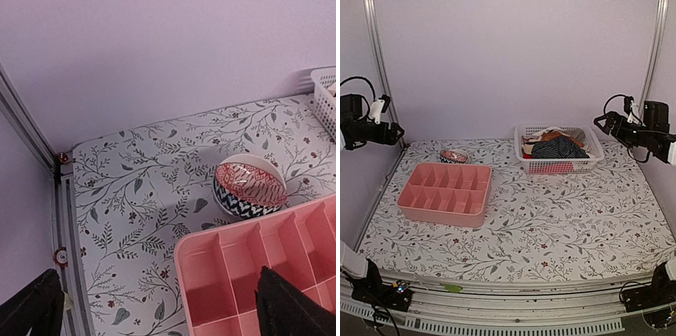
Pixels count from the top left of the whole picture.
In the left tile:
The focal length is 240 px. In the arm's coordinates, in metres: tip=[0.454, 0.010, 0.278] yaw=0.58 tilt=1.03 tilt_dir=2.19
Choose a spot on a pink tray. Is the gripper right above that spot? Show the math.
Pink tray: pixel (211, 280)
Where the gripper would land: (172, 299)
Error right in the image ≈ 0.059 m
Error up in the image ≈ 0.027 m
Image right, in the arm's axes = (cos(yaw), sin(yaw)) = (cos(0.58), sin(0.58)) = (0.836, 0.548)
Image up, in the arm's axes = (-sin(yaw), cos(yaw)) = (-0.548, 0.836)
Move = error right × image right + error up × image up = 0.059 × (0.836, 0.548) + 0.027 × (-0.548, 0.836) = (0.035, 0.055) m
New position = tip + move = (0.454, 0.010) + (0.035, 0.055) = (0.489, 0.065) m
Distance to move = √(0.035² + 0.055²) = 0.065 m
Lined up (within 0.02 m)? 0.065 ≥ 0.02, so no
